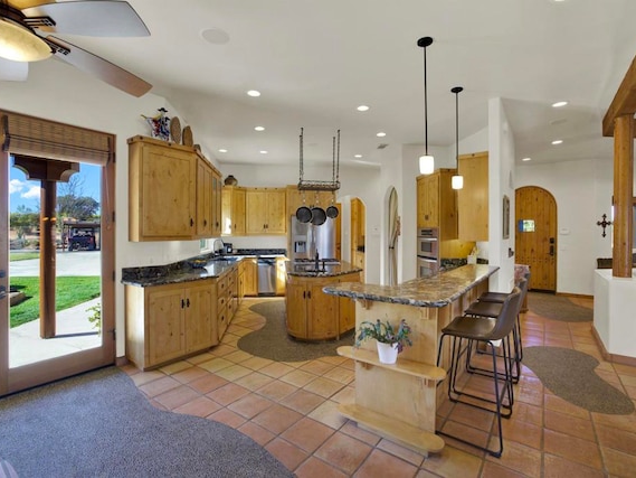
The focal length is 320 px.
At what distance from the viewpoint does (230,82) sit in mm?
3261

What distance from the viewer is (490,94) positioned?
11.4 ft

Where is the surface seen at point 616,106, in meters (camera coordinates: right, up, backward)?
(3.13, 1.38, -3.31)

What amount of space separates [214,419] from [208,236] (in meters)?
2.32

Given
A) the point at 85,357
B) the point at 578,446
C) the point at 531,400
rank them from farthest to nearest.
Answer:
the point at 85,357, the point at 531,400, the point at 578,446

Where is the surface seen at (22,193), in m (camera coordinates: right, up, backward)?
(-2.47, 0.38, -2.73)

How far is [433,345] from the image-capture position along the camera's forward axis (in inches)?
81.0

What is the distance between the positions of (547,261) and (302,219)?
18.6 feet

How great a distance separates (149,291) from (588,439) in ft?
11.8

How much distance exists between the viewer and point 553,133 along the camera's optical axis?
4775 millimetres

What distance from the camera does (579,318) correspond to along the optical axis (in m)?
4.95

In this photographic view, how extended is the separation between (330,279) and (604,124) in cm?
390

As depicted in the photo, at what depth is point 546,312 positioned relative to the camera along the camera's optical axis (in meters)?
5.29

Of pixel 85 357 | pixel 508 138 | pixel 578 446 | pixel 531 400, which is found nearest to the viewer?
pixel 578 446

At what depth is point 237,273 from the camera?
18.2ft

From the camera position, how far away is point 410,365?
2.02 m

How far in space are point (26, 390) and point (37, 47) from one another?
265 cm

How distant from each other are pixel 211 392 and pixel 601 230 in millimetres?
7564

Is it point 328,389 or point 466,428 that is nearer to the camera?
point 466,428

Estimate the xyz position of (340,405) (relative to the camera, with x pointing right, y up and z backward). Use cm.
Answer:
(16, -121, -234)

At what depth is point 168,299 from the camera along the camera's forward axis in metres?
3.20

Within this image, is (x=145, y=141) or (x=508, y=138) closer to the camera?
(x=145, y=141)

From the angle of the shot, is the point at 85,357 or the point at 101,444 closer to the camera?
the point at 101,444
